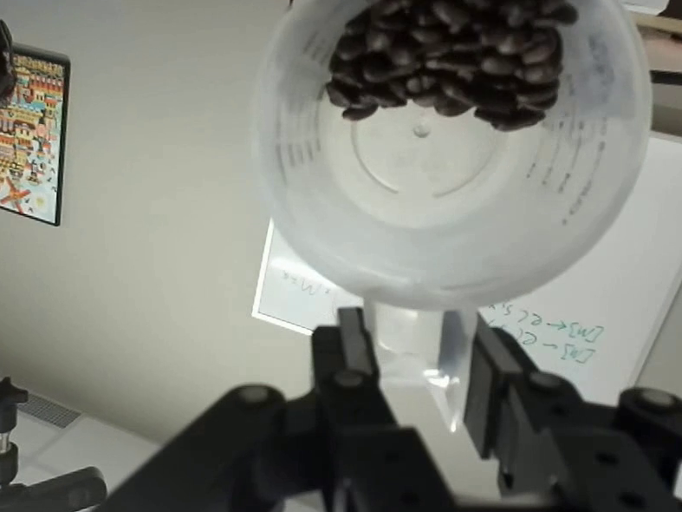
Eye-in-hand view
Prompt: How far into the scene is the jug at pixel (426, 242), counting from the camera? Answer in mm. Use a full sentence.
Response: Along the camera's viewing axis, the jug at pixel (426, 242) is 167 mm out.

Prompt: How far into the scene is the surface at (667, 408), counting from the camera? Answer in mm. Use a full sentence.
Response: Along the camera's viewing axis, the surface at (667, 408) is 121 mm out.

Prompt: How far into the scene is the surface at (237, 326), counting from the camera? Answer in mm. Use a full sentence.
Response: Along the camera's viewing axis, the surface at (237, 326) is 2642 mm out.

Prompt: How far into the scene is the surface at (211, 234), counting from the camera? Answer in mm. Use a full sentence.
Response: Along the camera's viewing axis, the surface at (211, 234) is 2511 mm out.

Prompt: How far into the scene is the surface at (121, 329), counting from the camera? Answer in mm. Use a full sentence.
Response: Along the camera's viewing axis, the surface at (121, 329) is 2823 mm out.

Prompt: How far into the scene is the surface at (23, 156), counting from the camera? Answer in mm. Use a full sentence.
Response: Along the camera's viewing axis, the surface at (23, 156) is 2649 mm out.

